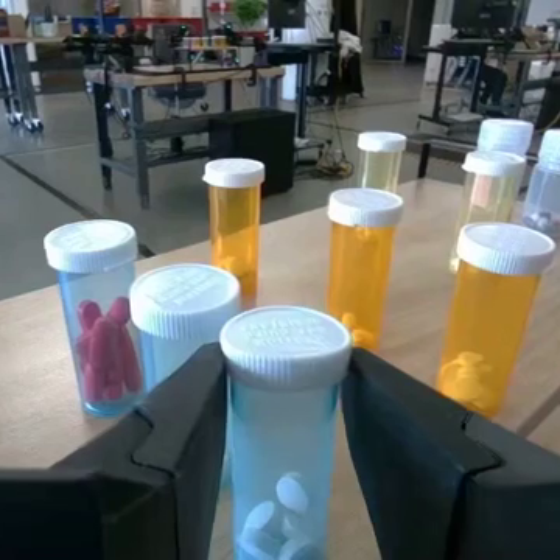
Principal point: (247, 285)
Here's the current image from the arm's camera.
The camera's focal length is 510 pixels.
what's the x/y/z offset of the orange bottles from the fingertips in metres? camera axes: x forward, y right, z up
Answer: 0.079, 0.034, 0.026
Find the pale blue bottle in the camera frame (x forward, y right, z up) and report its coordinates in metres.
Answer: 0.095, 0.008, -0.023
